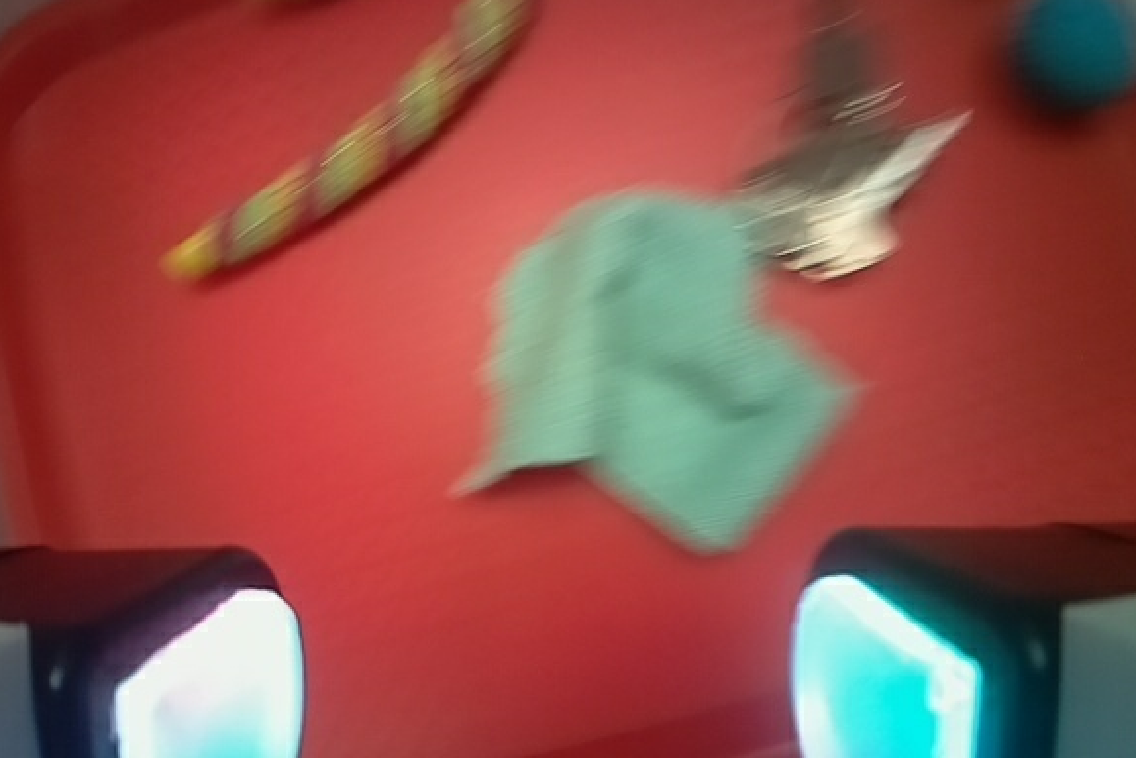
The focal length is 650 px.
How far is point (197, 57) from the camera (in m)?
0.218
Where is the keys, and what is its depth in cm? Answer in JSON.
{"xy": [844, 191], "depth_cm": 19.4}
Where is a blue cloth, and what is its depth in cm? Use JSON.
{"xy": [656, 364], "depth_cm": 18.8}
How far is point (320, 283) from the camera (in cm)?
20.6
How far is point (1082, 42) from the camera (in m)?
0.173
